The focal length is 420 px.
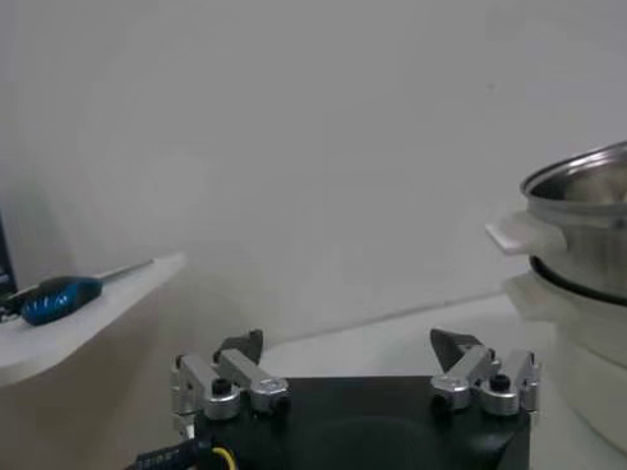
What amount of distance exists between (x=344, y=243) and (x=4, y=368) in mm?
482

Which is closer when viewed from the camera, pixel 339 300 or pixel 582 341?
pixel 582 341

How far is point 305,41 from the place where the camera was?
2.110 feet

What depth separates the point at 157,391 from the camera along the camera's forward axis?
822 millimetres

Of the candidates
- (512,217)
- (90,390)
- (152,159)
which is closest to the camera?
(512,217)

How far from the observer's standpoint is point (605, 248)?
28.3cm

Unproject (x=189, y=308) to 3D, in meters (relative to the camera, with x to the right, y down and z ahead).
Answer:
(-0.226, 0.134, 0.771)

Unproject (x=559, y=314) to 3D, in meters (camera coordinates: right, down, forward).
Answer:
(0.193, 0.063, 0.323)

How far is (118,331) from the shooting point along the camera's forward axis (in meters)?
0.801

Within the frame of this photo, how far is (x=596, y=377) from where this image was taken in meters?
0.324

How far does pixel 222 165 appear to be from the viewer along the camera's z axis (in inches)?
27.66

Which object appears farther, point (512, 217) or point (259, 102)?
point (259, 102)

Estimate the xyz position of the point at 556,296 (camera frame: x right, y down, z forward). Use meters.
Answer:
(0.195, 0.050, 0.332)

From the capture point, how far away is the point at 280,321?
29.69 inches

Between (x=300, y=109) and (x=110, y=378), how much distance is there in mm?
633

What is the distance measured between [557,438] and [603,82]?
50.8 cm

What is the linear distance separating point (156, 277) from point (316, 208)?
274 millimetres

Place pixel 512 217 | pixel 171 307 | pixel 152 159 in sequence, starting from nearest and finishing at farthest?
1. pixel 512 217
2. pixel 152 159
3. pixel 171 307

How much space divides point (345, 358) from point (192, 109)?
1.522 ft

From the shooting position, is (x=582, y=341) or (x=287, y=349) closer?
(x=582, y=341)

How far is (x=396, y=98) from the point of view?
64.3 cm

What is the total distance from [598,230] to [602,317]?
66mm

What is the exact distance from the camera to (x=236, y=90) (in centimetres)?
67.3
